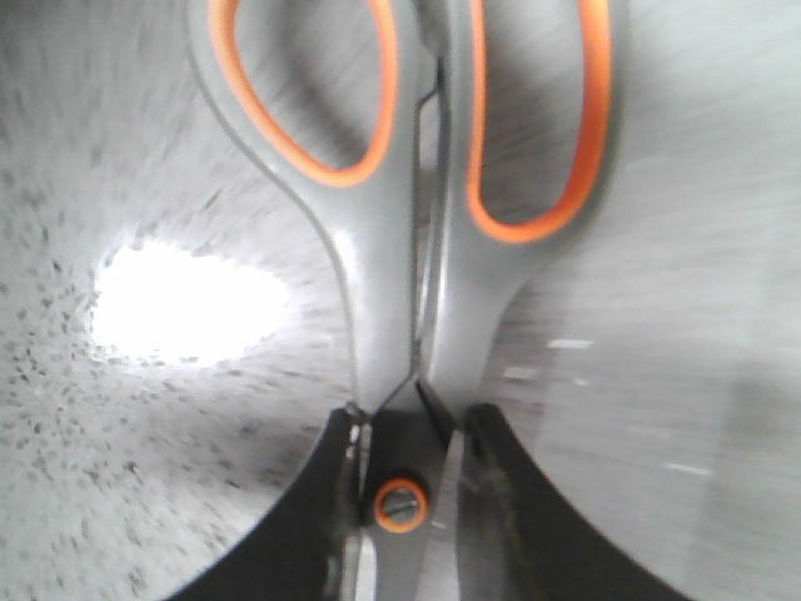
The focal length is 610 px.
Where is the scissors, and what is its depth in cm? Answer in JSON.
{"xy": [368, 481], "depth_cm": 9.8}
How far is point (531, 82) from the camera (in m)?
0.153
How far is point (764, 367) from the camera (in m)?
0.167
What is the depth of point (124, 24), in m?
0.141
